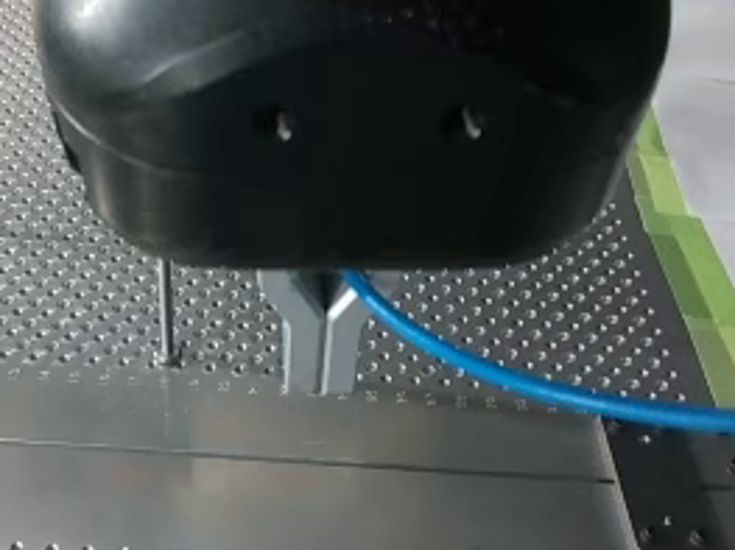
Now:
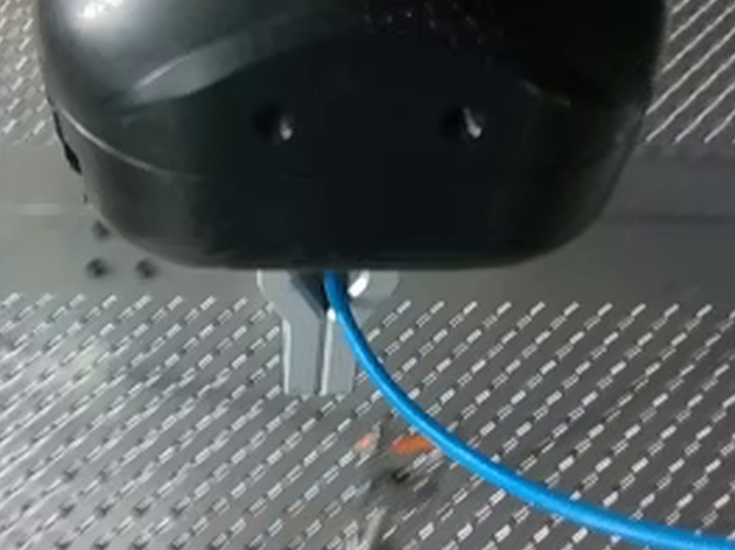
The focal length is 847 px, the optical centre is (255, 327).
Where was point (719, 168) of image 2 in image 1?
[542, 422]
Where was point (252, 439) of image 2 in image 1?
out of view
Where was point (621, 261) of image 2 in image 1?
[434, 515]
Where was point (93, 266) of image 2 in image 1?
out of view
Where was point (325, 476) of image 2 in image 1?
out of view
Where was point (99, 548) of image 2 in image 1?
out of view
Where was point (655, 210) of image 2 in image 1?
[473, 462]
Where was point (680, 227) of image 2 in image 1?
[497, 482]
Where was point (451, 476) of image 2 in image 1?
out of view
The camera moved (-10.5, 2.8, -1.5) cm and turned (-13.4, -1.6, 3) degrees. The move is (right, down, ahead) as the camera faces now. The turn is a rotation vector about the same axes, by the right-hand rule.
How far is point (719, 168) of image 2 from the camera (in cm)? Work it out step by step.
Same point in image 1: (542, 422)
Lens distortion: small
Corrected for the turn = (542, 422) rotated by (13.4, 1.6, -3) degrees = (569, 207)
Disparity in x = 569 - 719 = -150 px
Pixels from centre = 569 - 255 = 314 px
Depth = (focal length * move right - pixels from centre * move ahead) / disparity = (847 * (-10.5) - 314 * (-1.5)) / (-150) = (-8893.5 - (-471)) / (-150) = -8422.5 / (-150) = 56.1 cm
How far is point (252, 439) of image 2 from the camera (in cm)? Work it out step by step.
Same point in image 1: out of view, so can't triangulate
Estimated depth ≈ 47.6 cm
